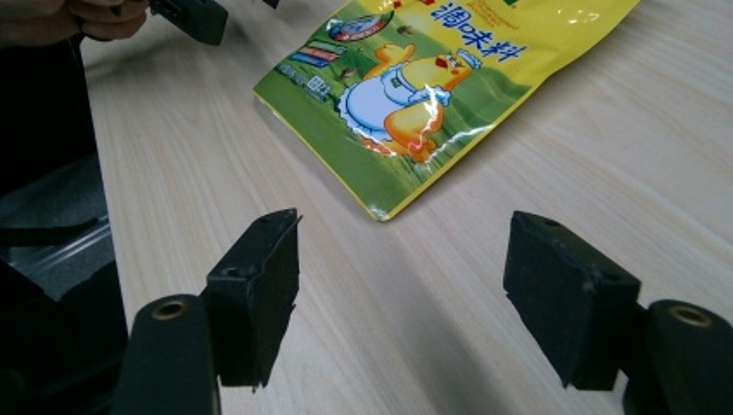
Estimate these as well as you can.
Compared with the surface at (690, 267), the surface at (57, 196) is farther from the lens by 45 in.
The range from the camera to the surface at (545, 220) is 4 in.
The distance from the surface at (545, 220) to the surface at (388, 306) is 3 in.
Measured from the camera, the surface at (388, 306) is 6 in away.
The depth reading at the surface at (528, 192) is 7 in.
